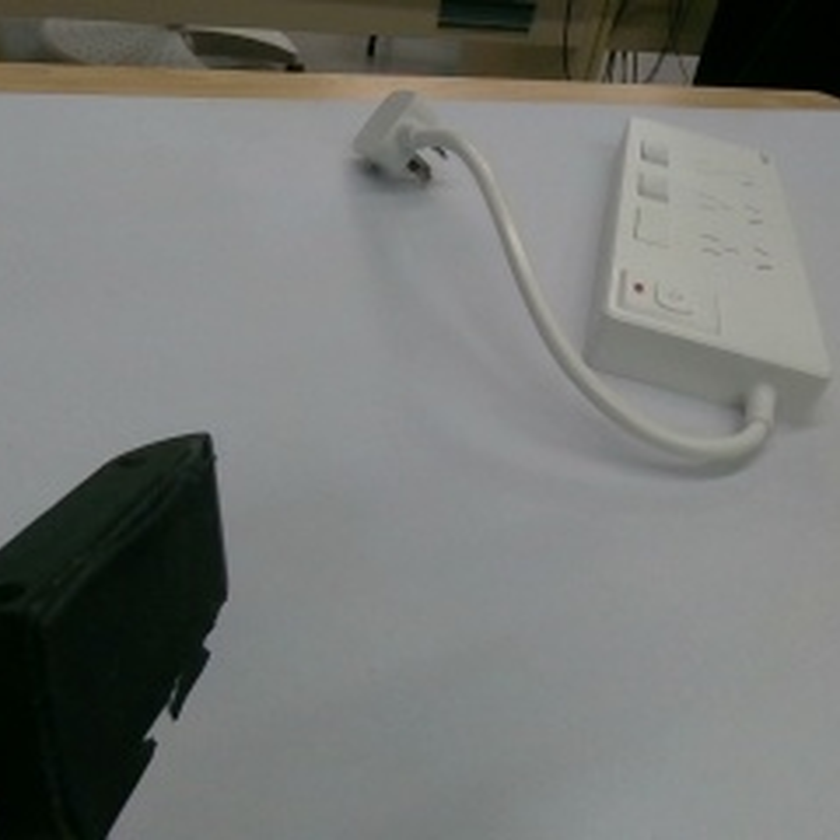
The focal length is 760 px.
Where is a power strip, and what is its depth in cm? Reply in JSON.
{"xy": [701, 330], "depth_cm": 27.3}
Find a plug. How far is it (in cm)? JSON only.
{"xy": [383, 145], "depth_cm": 34.5}
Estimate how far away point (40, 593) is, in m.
0.06
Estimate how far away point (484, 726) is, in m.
0.17
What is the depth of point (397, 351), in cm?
27.1
